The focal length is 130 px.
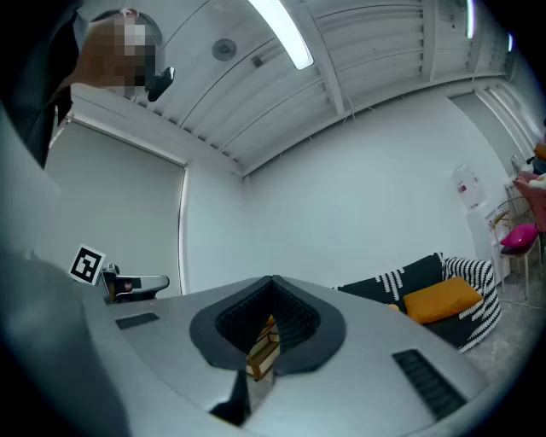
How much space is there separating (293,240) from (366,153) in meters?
1.48

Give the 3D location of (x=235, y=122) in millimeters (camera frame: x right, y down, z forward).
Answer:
(-527, -1279, 1491)

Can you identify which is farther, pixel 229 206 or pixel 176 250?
pixel 229 206

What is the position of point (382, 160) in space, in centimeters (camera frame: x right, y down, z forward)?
(130.8, -68.2, 121.7)

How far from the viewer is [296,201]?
173.5 cm

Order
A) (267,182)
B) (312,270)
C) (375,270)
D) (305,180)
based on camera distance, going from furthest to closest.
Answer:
1. (267,182)
2. (305,180)
3. (312,270)
4. (375,270)

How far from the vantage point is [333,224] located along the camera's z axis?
1.41m

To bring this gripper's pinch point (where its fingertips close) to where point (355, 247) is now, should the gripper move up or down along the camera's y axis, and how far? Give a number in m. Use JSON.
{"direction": "down", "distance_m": 0.286}

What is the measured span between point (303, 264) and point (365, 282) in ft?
2.36

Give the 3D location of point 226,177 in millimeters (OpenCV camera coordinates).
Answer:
(-778, -621, 1967)

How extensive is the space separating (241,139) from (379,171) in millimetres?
1930

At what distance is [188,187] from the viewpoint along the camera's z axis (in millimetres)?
1351

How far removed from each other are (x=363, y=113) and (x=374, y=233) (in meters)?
1.79

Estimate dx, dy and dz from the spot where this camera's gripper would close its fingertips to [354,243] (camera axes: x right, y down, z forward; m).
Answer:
(0.866, 0.242, 1.136)

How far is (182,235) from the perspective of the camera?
1.18m

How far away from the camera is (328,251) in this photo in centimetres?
137.5

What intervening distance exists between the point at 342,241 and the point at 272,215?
100.9 cm

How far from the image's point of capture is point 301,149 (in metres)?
1.88

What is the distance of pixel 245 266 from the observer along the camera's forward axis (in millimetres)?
1621

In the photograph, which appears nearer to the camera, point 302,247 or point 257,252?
point 302,247

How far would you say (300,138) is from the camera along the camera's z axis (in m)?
1.74

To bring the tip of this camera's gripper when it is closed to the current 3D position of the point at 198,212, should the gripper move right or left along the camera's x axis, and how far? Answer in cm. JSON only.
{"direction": "left", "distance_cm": 87.3}

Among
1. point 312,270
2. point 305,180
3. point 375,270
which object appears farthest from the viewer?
point 305,180

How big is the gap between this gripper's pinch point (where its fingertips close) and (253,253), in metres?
1.84

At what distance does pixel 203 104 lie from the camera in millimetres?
1138

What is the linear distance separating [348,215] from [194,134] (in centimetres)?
228.8

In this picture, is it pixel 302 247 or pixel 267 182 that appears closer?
pixel 302 247
